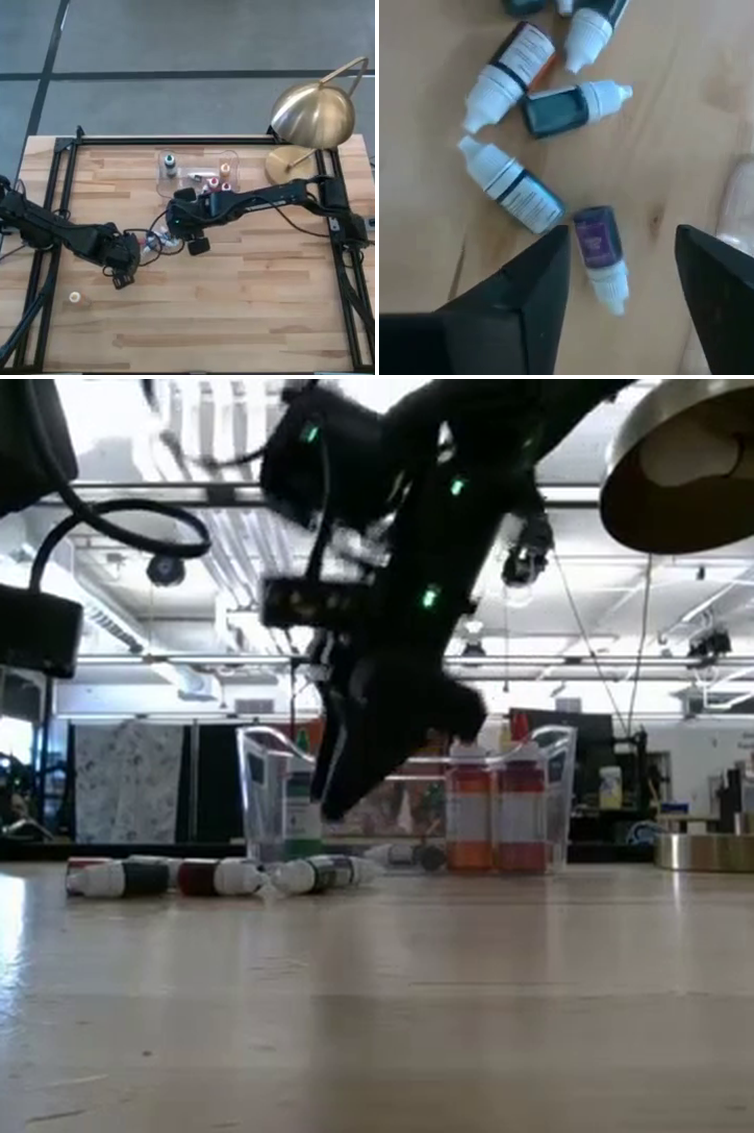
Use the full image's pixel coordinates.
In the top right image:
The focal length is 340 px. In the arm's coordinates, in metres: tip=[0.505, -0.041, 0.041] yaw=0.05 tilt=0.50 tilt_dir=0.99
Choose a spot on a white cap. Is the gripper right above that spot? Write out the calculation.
White cap: pixel (609, 284)
Where the gripper would land: (599, 234)
Offset right in the image ≈ 0.006 m
Offset up in the image ≈ -0.022 m
Image right, in the arm's axes = (cos(yaw), sin(yaw)) = (cos(0.05), sin(0.05)) = (0.999, 0.050)
Image up, in the arm's axes = (-sin(yaw), cos(yaw)) = (-0.050, 0.999)
Move = offset right × image right + offset up × image up = 0.006 × (0.999, 0.050) + (-0.022) × (-0.050, 0.999) = (0.007, -0.022) m
Goal = tip + move = (0.505, -0.041) + (0.007, -0.022) = (0.512, -0.063) m
Distance to move = √(0.007² + (-0.022)²) = 0.023 m
Lined up (within 0.02 m)? 0.023 ≥ 0.02, so no
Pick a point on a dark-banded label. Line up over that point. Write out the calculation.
Dark-banded label: pixel (511, 187)
Where the gripper would land: (599, 234)
Offset right in the image ≈ -0.035 m
Offset up in the image ≈ 0.019 m
Image right, in the arm's axes = (cos(yaw), sin(yaw)) = (cos(0.05), sin(0.05)) = (0.999, 0.050)
Image up, in the arm's axes = (-sin(yaw), cos(yaw)) = (-0.050, 0.999)
Move = offset right × image right + offset up × image up = -0.035 × (0.999, 0.050) + 0.019 × (-0.050, 0.999) = (-0.036, 0.017) m
Goal = tip + move = (0.505, -0.041) + (-0.036, 0.017) = (0.469, -0.024) m
Distance to move = √((-0.036)² + 0.017²) = 0.040 m
Lined up to begin with (within 0.02 m)? 0.040 ≥ 0.02, so no
